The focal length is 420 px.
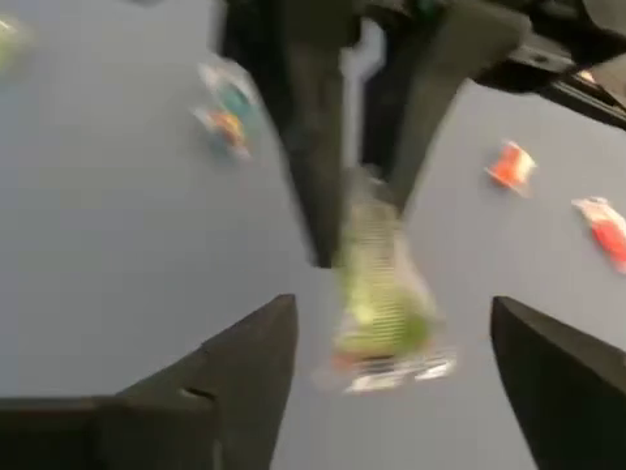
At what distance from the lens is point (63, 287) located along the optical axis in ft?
0.540

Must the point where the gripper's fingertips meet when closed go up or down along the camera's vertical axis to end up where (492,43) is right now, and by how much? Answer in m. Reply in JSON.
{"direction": "up", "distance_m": 0.072}

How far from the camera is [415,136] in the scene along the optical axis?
0.118 meters

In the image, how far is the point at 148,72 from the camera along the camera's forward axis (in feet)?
0.808

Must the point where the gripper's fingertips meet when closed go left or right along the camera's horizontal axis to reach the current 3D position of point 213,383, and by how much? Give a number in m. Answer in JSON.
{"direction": "left", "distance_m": 0.036}

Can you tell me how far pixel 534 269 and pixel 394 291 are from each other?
212 millimetres

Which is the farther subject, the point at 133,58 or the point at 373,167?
the point at 133,58

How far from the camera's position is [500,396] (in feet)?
0.671

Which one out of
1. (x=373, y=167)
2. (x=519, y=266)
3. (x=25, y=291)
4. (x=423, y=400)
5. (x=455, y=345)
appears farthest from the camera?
(x=519, y=266)

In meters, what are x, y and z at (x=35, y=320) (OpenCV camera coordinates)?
(-0.095, 0.030, 0.155)

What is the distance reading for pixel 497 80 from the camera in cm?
16.3

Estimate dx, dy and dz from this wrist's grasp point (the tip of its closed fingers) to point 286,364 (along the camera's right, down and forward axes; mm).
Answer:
(-27, 9, -15)

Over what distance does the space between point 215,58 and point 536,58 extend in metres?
0.201

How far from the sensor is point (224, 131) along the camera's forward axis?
23.2 cm

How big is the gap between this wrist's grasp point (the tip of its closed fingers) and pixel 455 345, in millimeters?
124

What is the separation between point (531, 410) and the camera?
0.256 ft

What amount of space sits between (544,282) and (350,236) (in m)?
0.213

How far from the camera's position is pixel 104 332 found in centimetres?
16.0

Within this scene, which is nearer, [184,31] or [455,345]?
[455,345]

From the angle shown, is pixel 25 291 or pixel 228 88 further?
pixel 228 88

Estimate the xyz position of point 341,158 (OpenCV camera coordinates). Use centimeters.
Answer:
(0.8, -2.0, 11.3)

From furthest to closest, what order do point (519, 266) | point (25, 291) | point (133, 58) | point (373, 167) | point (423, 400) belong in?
point (519, 266)
point (133, 58)
point (423, 400)
point (25, 291)
point (373, 167)

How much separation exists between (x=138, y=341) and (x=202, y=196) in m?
0.076

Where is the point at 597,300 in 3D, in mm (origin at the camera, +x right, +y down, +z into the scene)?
(204, 47, 282)

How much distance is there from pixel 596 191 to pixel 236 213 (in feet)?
1.150

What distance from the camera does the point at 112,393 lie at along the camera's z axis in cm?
15.0

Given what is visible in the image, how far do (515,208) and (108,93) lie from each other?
10.87 inches
